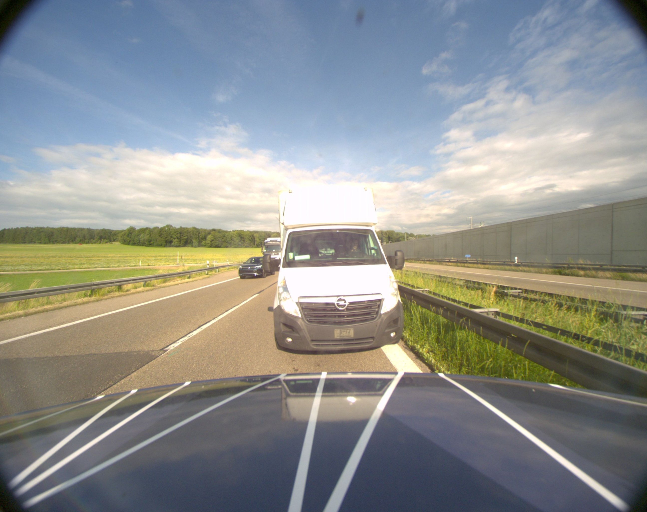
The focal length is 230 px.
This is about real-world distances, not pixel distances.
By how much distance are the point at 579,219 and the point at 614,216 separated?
2677 mm

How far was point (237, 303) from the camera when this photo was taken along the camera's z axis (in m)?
8.46

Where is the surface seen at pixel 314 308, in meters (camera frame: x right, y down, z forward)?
(-0.14, 0.67, 3.04)

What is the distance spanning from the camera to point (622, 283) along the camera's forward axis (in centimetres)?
1262

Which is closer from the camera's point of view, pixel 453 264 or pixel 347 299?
pixel 347 299

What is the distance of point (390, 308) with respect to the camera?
3321mm

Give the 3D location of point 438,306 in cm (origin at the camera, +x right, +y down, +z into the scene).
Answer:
(227, 96, 453)

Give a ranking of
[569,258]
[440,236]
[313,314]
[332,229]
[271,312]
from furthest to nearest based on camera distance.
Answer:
[440,236] → [569,258] → [332,229] → [271,312] → [313,314]

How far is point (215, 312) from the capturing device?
7.22 metres

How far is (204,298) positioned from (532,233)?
34.1 meters

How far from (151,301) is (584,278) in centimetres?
2561

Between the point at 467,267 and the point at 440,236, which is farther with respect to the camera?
the point at 440,236

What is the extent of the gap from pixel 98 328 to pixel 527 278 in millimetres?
21870

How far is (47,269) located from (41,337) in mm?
66916

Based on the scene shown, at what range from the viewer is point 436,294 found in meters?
6.54

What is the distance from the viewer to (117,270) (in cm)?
4483

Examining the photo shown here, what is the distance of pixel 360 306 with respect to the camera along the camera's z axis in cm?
308

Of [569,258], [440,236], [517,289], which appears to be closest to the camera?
[517,289]

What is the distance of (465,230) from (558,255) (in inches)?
615

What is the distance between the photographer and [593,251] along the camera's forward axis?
20.6m

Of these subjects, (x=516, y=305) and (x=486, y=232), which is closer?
(x=516, y=305)

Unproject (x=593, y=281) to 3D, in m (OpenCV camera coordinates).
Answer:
(16.44, 1.39, 13.87)

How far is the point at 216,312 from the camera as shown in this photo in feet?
23.0
